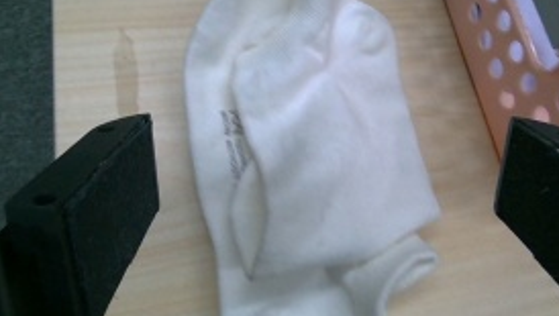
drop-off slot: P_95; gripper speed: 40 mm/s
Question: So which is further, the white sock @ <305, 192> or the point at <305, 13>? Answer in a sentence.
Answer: Between the white sock @ <305, 192> and the point at <305, 13>, the more distant from the lens is the point at <305, 13>.

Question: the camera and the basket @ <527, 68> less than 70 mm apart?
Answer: nope

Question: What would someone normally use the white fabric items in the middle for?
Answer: Wearing on the feet

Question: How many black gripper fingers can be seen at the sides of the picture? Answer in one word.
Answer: Two

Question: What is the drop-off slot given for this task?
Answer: The drop-off slot is P_95.

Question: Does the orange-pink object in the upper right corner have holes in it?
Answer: Yes, it has round holes.

